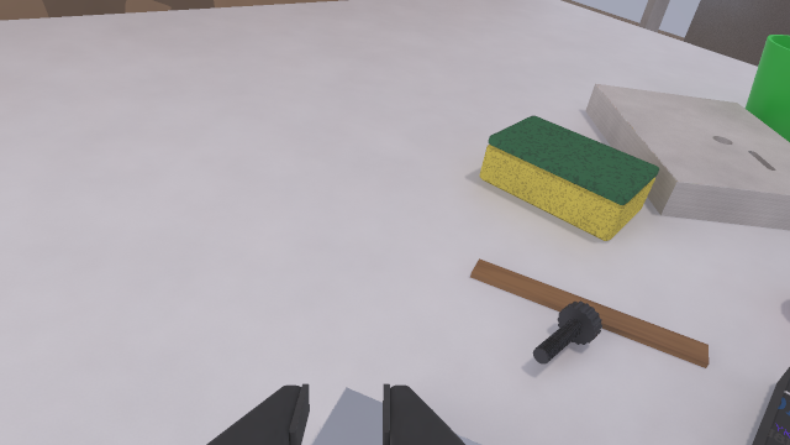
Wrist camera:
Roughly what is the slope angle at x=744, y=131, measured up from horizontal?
0°
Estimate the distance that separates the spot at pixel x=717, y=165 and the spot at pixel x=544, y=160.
14.2 cm
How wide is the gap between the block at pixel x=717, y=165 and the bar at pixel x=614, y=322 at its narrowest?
12.5 cm
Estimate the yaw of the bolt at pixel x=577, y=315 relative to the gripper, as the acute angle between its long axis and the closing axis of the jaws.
44°
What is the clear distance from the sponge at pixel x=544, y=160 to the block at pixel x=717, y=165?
1.2 cm
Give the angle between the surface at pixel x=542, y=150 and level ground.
0°
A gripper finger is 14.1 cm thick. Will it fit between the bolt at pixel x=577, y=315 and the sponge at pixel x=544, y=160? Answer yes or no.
no
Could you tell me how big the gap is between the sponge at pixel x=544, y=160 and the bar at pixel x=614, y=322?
6.6 cm
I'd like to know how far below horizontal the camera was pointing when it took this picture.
34°
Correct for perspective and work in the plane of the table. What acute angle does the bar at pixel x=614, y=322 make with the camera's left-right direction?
24°
